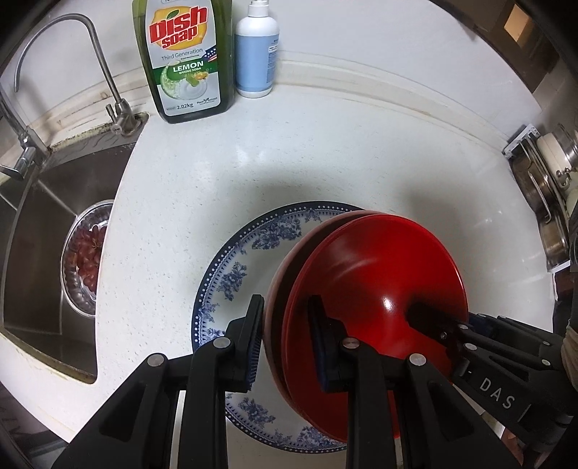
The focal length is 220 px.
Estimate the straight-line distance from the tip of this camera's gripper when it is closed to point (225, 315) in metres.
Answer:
0.050

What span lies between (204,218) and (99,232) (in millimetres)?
283

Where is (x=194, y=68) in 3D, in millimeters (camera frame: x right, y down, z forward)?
(-100, -193, 170)

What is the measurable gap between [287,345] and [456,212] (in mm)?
303

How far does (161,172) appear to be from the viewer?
21.0 centimetres

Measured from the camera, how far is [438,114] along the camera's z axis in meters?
0.326

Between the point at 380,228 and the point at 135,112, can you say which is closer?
the point at 380,228

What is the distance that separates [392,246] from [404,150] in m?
0.226

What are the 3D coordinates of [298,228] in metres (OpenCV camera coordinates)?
(0.010, -0.013, 0.179)

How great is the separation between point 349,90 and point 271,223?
30.6 cm

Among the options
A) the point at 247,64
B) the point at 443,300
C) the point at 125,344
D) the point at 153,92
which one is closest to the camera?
the point at 443,300

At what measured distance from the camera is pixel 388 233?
0.122 metres

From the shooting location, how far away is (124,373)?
0.442 ft

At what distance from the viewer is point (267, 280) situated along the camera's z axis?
168 mm

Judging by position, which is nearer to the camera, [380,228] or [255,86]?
[380,228]

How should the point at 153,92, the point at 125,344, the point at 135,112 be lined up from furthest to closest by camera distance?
the point at 135,112, the point at 153,92, the point at 125,344

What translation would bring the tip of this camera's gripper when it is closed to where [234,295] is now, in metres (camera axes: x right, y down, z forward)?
(-0.037, 0.002, 0.025)

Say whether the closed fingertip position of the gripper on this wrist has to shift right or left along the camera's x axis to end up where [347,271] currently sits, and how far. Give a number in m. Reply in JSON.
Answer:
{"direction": "right", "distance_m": 0.039}

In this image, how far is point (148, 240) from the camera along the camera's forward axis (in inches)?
7.17

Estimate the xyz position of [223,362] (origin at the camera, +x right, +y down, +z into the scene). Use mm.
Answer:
(-22, 42, 70)

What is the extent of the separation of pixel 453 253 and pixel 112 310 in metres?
0.380

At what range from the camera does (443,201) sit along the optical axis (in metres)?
0.247

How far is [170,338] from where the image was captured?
0.155 metres

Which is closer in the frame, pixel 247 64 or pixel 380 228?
pixel 380 228

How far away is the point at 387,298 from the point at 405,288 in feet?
0.048

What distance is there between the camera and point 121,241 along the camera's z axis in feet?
0.582

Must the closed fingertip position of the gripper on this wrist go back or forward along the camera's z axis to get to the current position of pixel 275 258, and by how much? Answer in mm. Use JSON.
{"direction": "forward", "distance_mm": 42}
